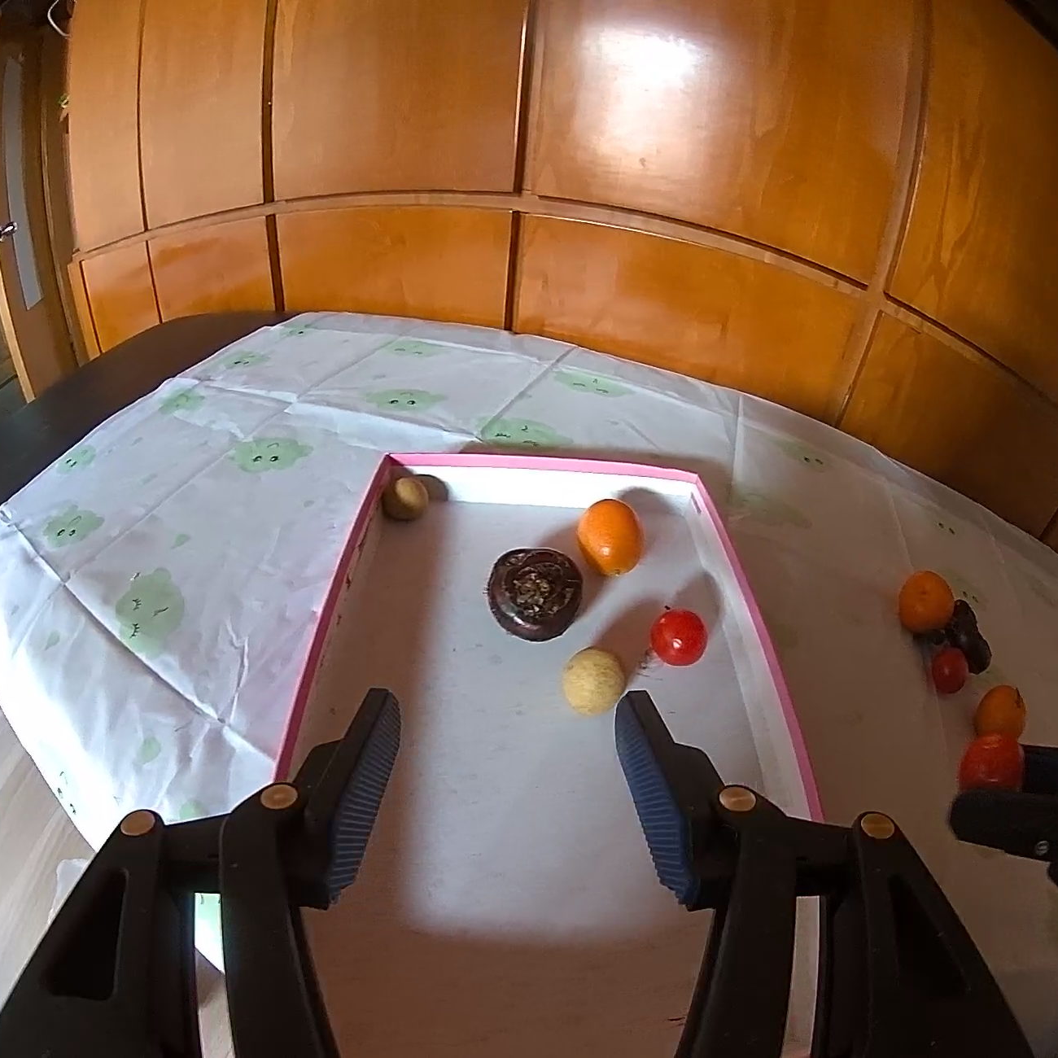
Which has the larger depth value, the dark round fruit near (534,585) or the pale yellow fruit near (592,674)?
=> My answer is the dark round fruit.
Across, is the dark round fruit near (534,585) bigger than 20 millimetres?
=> yep
